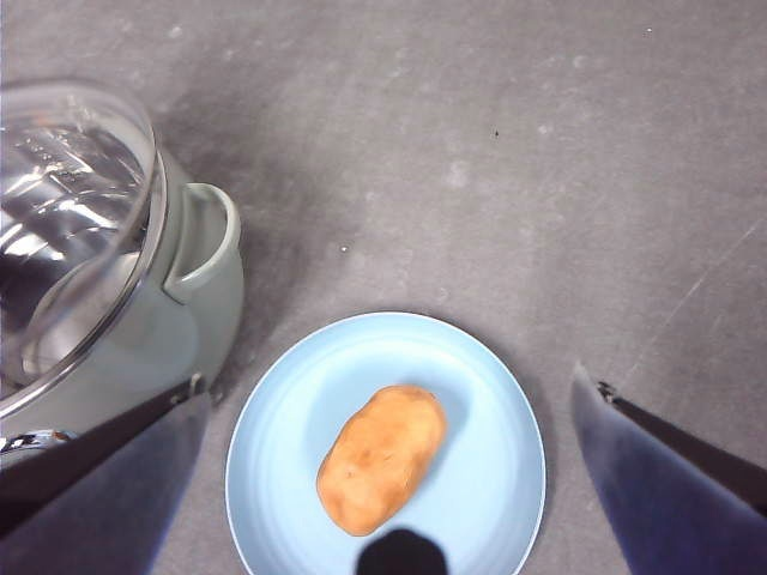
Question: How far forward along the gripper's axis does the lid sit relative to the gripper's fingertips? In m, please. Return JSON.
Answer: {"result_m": 0.262}

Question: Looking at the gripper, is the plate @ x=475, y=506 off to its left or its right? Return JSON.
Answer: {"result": "right"}

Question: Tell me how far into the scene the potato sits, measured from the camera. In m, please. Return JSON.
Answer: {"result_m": 0.306}

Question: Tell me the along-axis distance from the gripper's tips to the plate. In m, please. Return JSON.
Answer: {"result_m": 0.152}

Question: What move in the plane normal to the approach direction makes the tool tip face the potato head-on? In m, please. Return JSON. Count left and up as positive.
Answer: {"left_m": 0.010, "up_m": -0.134}

